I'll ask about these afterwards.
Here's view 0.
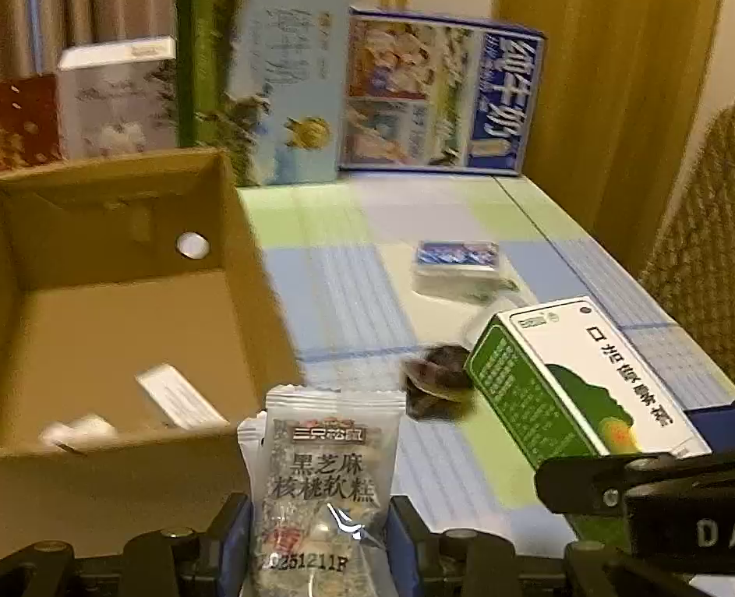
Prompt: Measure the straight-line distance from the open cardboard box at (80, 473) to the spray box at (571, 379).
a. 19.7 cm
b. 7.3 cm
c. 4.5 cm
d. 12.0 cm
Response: a

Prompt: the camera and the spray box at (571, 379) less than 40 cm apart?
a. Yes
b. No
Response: a

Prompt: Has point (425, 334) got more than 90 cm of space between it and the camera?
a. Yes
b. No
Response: b

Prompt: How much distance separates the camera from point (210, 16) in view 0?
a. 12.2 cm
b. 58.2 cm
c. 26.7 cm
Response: b

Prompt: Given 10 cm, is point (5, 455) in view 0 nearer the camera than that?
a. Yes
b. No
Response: b

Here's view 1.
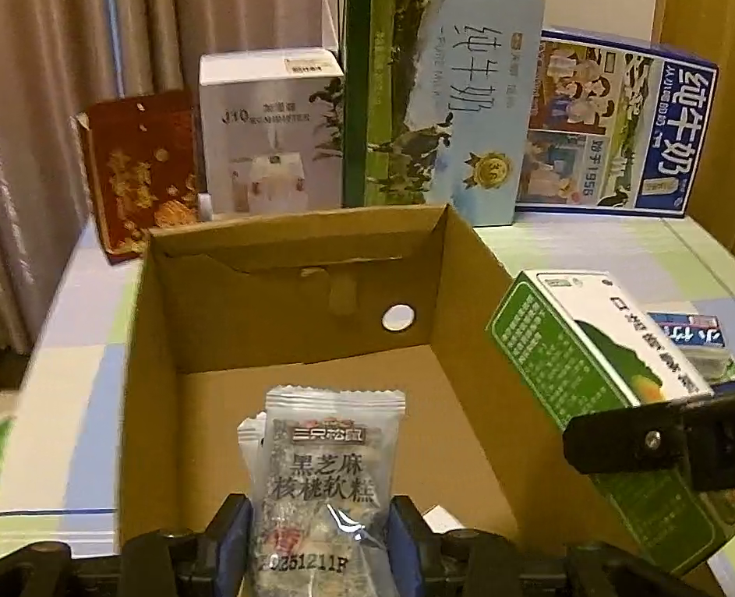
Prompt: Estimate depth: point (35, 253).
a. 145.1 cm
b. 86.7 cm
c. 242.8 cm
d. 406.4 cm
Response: a

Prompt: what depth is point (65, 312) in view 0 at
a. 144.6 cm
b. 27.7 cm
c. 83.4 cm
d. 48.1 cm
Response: d

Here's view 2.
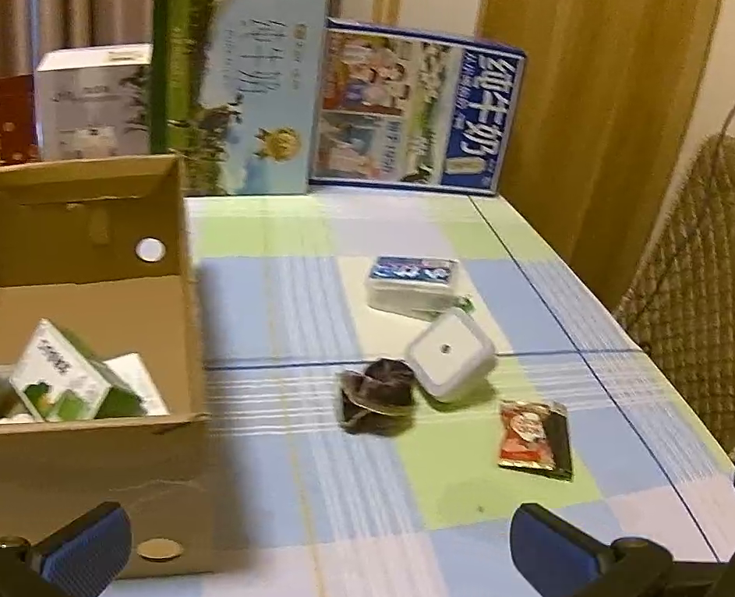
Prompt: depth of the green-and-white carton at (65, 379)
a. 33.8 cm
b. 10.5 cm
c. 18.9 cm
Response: a

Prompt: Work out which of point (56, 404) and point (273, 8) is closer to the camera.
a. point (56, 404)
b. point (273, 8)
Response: a

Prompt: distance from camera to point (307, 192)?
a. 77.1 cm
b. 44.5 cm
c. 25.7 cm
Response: a

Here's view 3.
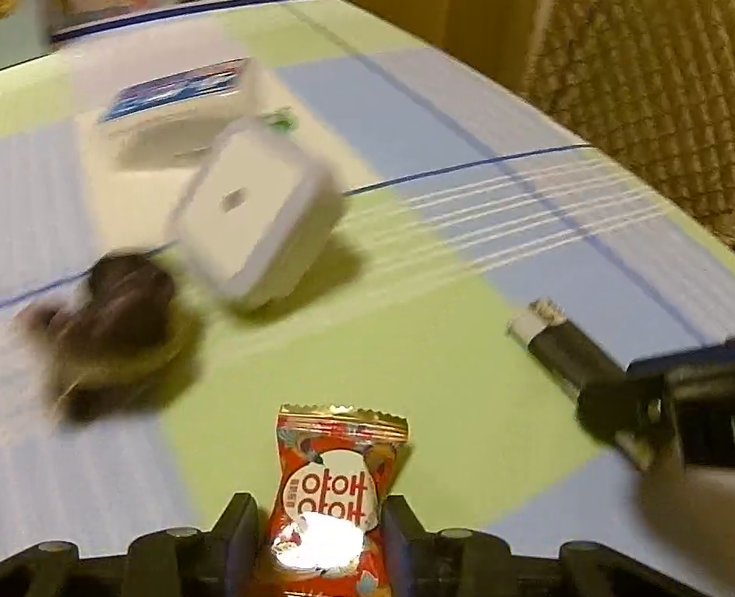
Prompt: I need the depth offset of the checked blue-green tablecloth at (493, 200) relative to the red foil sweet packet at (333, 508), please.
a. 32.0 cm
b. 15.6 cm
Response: b

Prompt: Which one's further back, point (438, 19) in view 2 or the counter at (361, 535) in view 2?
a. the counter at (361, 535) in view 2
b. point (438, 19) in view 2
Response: b

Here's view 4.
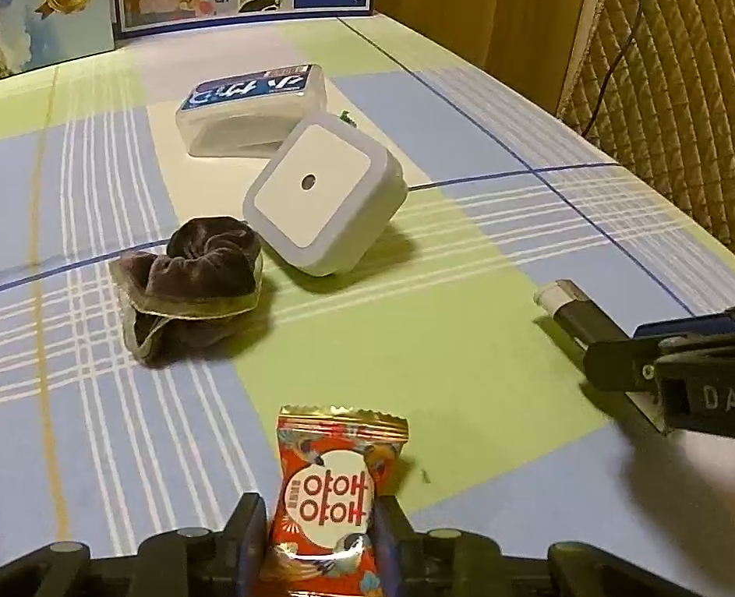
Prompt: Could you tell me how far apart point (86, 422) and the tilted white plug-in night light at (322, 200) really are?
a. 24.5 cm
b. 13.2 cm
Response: b

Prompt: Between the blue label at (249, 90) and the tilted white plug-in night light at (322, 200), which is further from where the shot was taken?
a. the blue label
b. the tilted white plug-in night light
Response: a

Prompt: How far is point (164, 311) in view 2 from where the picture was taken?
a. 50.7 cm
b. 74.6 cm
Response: a

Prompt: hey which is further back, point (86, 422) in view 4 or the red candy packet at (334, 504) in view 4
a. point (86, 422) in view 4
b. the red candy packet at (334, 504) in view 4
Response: a

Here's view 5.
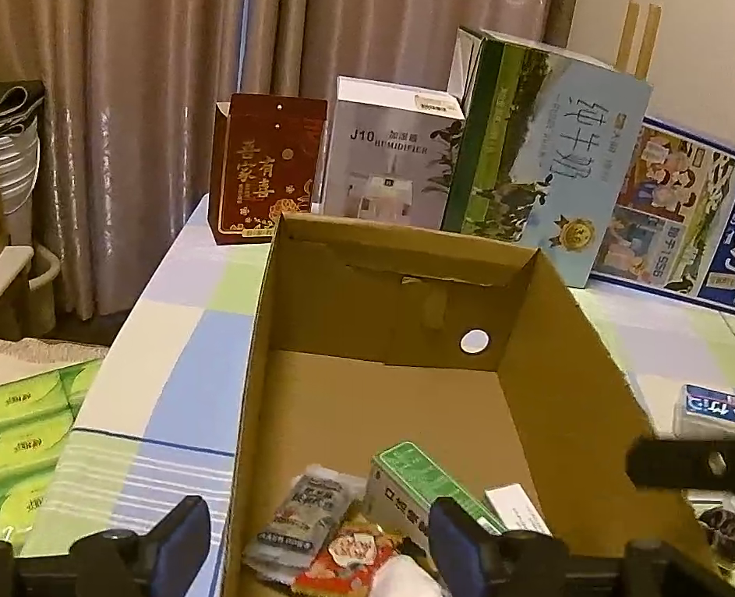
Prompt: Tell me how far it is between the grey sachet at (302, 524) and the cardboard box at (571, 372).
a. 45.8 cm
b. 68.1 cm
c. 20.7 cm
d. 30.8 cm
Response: c

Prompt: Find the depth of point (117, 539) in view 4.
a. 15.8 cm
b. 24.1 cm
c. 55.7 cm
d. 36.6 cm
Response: a

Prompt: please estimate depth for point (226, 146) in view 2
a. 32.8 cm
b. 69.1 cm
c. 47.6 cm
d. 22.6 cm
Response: b

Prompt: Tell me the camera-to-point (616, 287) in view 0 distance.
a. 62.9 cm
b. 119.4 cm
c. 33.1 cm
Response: a

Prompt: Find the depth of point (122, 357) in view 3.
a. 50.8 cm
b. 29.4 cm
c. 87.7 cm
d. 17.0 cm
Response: d

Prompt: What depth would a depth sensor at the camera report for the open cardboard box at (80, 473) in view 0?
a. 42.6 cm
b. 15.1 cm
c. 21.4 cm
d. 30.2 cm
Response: c

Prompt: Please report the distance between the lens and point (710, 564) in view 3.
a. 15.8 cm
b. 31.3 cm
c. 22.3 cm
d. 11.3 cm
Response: a

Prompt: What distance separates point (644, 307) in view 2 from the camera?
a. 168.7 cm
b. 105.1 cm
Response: b

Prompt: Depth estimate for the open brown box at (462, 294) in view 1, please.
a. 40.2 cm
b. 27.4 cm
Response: a

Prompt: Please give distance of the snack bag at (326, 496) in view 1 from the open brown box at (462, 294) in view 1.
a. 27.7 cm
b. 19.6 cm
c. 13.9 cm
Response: a

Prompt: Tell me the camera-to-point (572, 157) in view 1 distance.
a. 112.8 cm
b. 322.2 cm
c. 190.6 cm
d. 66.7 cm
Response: d

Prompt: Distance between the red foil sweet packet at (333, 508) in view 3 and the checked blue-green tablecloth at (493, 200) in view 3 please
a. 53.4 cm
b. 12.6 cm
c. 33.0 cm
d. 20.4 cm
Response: d

